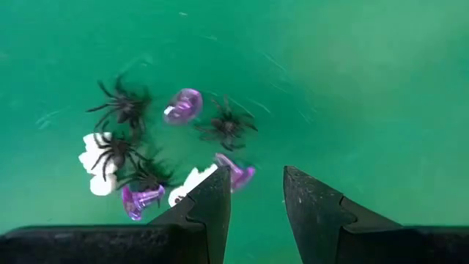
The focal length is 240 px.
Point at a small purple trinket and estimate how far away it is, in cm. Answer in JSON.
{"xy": [183, 109], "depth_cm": 13.2}
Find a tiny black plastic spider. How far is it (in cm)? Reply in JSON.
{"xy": [121, 150], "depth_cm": 13.0}
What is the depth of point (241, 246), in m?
0.16
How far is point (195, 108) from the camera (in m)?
0.13
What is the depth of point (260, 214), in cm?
15.7
